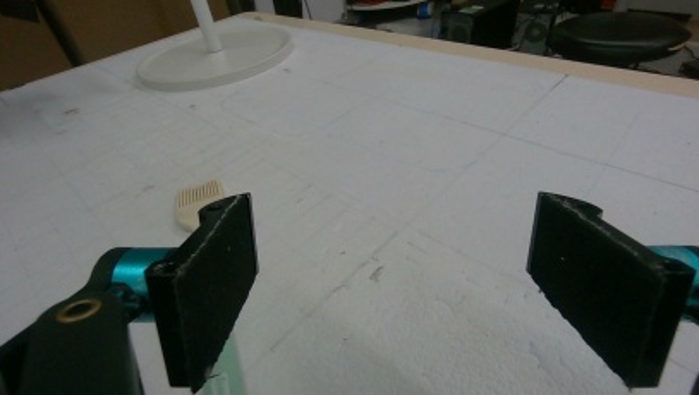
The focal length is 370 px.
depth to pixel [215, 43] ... 51 centimeters
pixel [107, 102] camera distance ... 45 centimeters
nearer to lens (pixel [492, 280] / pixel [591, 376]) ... pixel [591, 376]
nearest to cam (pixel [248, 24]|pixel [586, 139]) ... pixel [586, 139]
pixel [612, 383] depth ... 14 centimeters
